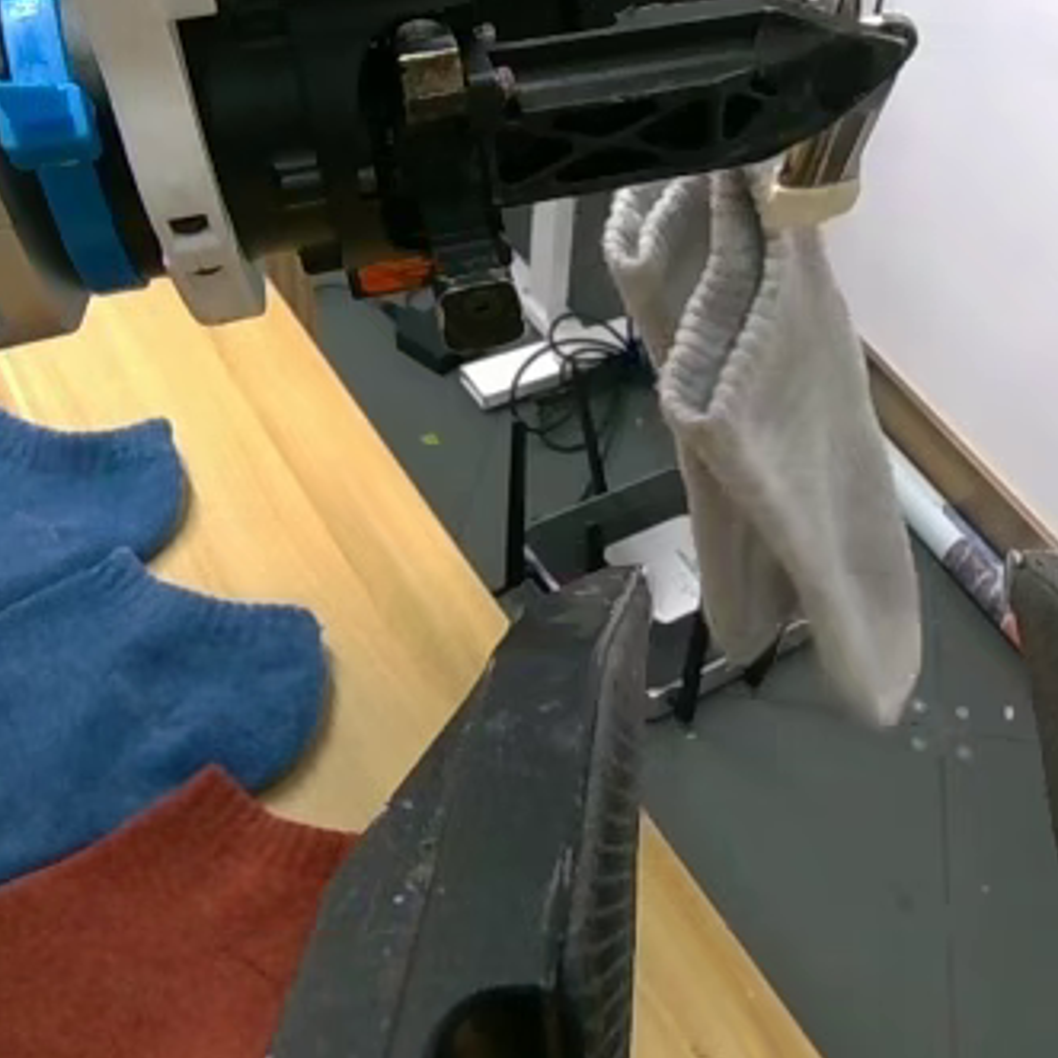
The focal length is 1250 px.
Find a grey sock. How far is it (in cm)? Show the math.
Pixel: (768, 461)
Endpoints: (682, 477), (876, 424)
Size in pixels = sqrt((876 - 682)^2 + (477 - 424)^2) = 201 px
Real size ≈ 5.4 cm
Distance = focal length * real size / size in pixels = 1250 * 5.4 / 201 = 33.6 cm
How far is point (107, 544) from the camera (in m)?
0.395
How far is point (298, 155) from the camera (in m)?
0.194
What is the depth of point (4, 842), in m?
0.318
